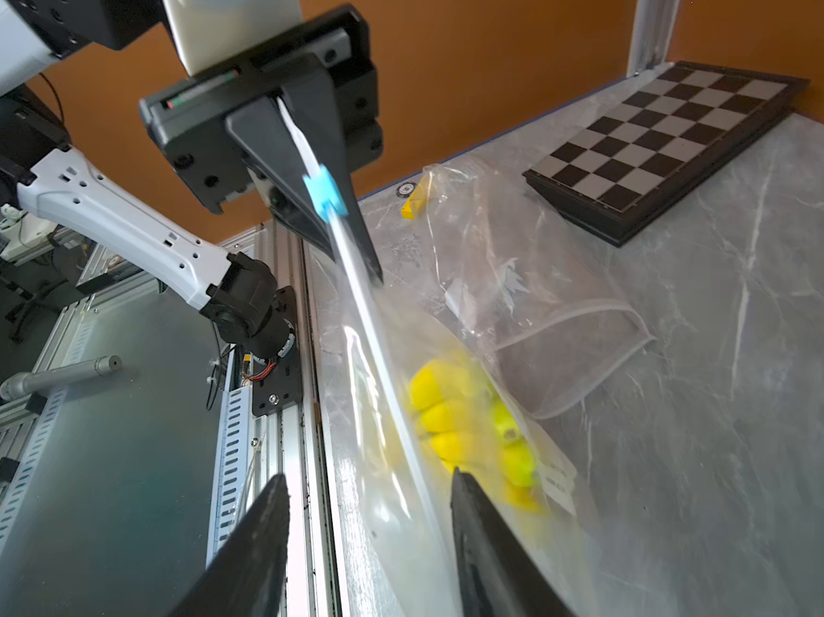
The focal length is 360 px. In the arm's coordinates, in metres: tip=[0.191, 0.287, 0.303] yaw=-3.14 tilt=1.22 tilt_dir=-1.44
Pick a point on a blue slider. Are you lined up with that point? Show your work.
Blue slider: at (324, 194)
Spot straight below the gripper: (485, 596)
Error right in the picture ≈ -0.010 m
Error up in the picture ≈ 0.088 m
Picture right, in the arm's axes = (cos(yaw), sin(yaw)) = (cos(-3.14), sin(-3.14)) = (-1.000, -0.002)
Picture up, in the arm's axes = (-sin(yaw), cos(yaw)) = (0.002, -1.000)
Move = error right × picture right + error up × picture up = -0.010 × (-1.000, -0.002) + 0.088 × (0.002, -1.000) = (0.010, -0.088) m
Goal = tip + move = (0.191, 0.287) + (0.010, -0.088) = (0.201, 0.199) m
Distance to move = √(0.010² + (-0.088)²) = 0.089 m
Lined up (within 0.02 m)? 0.089 ≥ 0.02, so no
